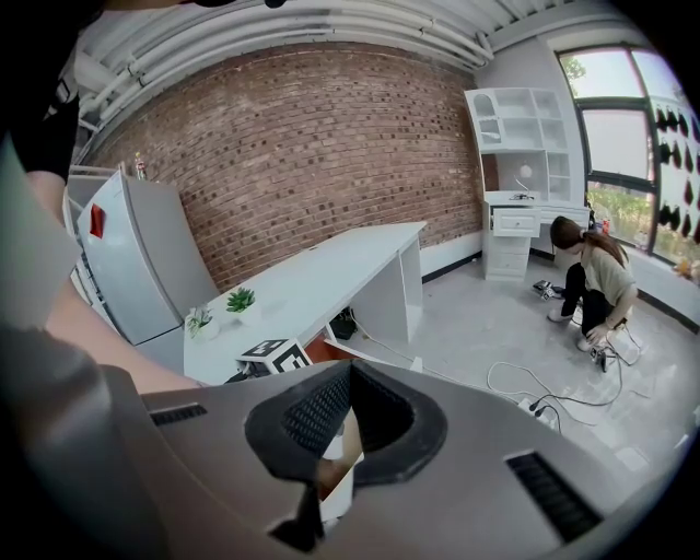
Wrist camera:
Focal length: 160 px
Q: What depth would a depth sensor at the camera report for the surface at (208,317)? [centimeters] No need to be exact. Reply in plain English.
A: Relative to the camera, the surface at (208,317) sits at a depth of 32cm.
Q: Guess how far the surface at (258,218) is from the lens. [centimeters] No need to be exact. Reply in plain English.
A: The range from the camera to the surface at (258,218) is 109cm.
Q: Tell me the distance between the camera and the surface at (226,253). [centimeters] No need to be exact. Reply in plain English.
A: Relative to the camera, the surface at (226,253) sits at a depth of 109cm.
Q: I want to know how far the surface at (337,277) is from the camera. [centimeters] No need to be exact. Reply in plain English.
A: Seen from the camera, the surface at (337,277) lies at a depth of 51cm.
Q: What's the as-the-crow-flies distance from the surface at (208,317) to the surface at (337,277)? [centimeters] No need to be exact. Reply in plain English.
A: The vector from the surface at (208,317) to the surface at (337,277) has a length of 37cm.
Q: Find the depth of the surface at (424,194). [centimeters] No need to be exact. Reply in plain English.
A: Along the camera's viewing axis, the surface at (424,194) is 140cm out.
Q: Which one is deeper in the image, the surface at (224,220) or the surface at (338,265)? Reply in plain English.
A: In terms of distance to the camera, between the surface at (338,265) and the surface at (224,220) the larger belongs to the surface at (224,220).
